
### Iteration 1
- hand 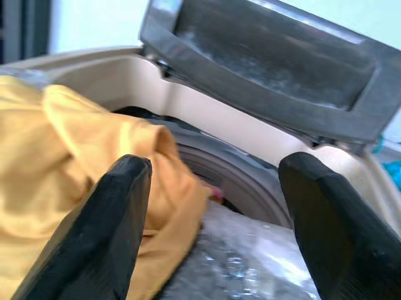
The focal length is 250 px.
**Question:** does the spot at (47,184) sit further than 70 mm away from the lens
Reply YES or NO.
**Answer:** YES


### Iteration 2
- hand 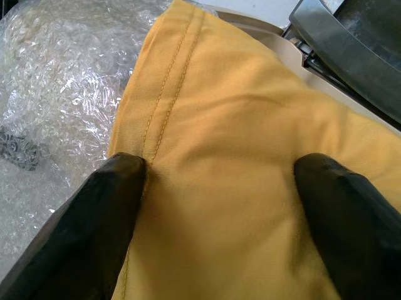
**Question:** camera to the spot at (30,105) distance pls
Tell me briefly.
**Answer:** 134 mm or so.

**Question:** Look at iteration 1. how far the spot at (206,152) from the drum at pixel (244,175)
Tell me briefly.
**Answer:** 88 mm

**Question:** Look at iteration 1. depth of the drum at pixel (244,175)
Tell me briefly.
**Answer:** About 508 mm from the camera.

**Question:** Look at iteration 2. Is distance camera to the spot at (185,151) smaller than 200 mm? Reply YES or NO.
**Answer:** YES

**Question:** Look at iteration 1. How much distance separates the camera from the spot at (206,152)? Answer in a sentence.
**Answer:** The spot at (206,152) sits about 503 mm away.

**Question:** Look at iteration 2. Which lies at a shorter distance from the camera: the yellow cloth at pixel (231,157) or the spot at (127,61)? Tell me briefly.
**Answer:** The yellow cloth at pixel (231,157), it seems.

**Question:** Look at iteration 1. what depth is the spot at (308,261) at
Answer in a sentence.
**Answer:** It's 81 mm away.

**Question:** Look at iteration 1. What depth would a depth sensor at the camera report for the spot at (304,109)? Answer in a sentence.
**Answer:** I'd estimate 425 mm.

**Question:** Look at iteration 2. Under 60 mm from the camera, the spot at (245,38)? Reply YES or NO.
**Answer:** NO

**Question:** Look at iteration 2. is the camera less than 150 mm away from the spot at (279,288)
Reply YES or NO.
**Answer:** YES

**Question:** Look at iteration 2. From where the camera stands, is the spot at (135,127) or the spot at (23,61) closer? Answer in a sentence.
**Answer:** The spot at (135,127) is in front.

